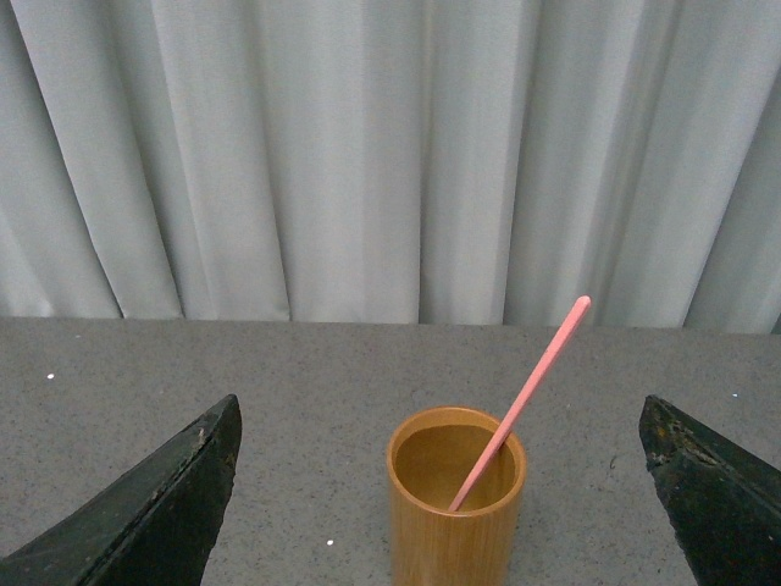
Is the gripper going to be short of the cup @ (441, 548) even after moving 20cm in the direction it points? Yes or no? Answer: no
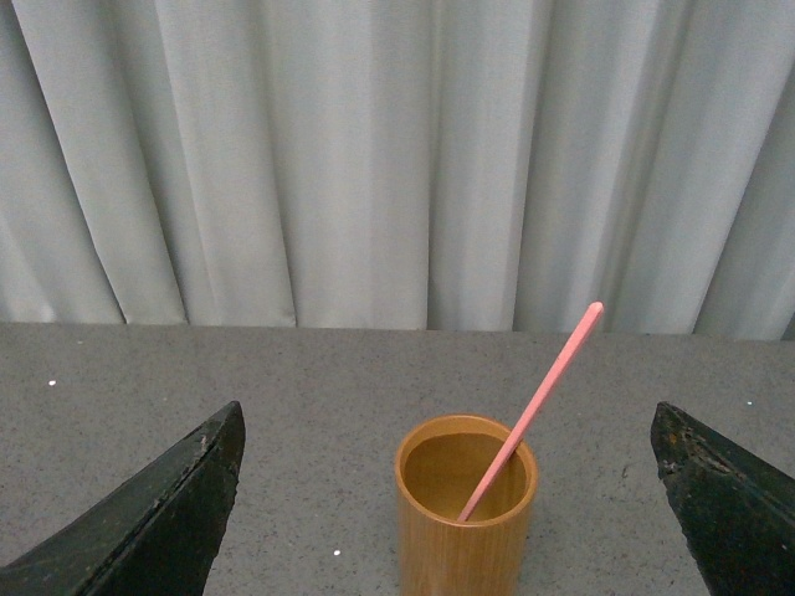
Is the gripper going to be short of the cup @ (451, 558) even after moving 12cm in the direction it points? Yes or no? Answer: no
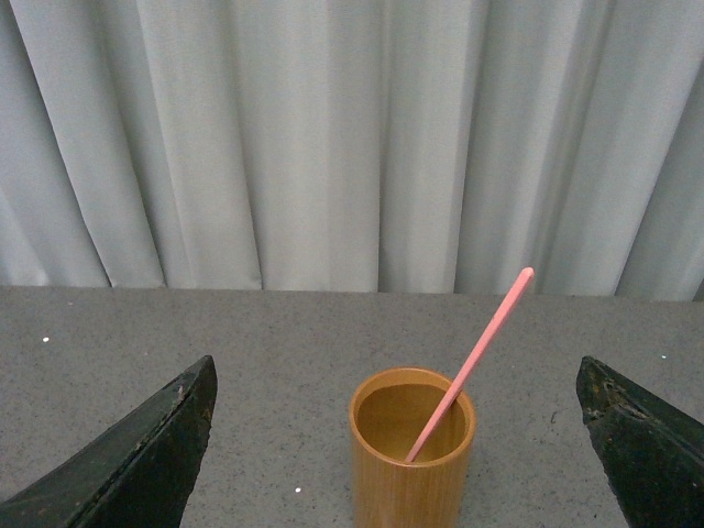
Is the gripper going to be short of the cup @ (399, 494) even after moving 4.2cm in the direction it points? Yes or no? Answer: yes
